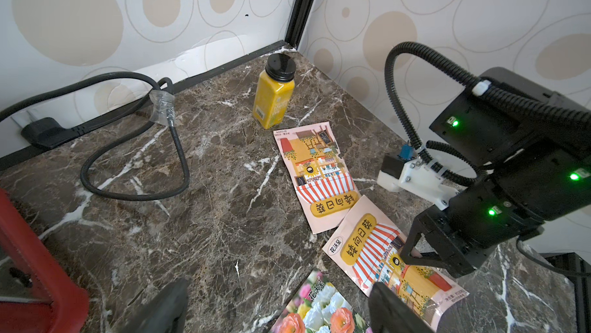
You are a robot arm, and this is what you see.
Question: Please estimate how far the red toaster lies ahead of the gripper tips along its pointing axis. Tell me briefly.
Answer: Approximately 50 mm.

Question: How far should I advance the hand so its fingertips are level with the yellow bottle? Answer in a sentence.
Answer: That'd be 272 mm.

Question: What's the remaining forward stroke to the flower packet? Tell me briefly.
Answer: Still 88 mm.

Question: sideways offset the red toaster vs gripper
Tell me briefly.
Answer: For the red toaster: 196 mm to the left.

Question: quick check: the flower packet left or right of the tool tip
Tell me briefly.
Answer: Looks like right.

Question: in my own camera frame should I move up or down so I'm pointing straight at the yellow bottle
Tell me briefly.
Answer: Up, in the image.

